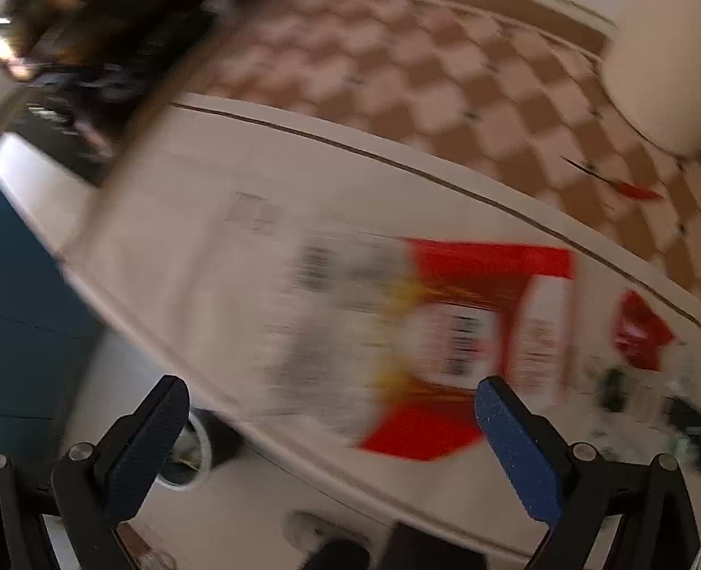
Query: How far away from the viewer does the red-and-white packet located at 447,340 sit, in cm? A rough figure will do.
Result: 21 cm
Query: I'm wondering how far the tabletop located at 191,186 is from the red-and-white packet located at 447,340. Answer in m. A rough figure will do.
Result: 0.24 m
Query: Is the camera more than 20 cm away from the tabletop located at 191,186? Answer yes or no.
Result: yes
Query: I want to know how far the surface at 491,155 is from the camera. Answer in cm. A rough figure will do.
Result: 25 cm
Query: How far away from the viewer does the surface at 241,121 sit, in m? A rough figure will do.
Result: 0.29 m
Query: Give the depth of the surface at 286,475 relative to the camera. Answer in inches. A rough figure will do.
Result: 34 in
